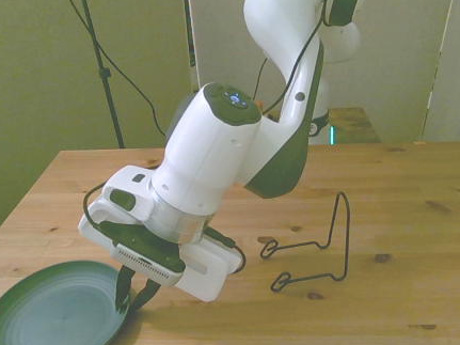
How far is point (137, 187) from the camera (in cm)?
48.5
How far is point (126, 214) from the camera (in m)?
0.494
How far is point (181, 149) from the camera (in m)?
0.437
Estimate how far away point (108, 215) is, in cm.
51.6
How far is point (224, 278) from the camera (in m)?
0.517
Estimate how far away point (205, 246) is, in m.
0.511
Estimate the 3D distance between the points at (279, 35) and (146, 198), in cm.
30.1
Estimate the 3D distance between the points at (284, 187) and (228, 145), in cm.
13.6
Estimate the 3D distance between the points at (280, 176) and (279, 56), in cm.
20.2
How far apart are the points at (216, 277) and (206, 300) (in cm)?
4.1
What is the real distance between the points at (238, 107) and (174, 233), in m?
0.161
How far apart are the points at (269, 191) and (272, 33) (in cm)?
23.2
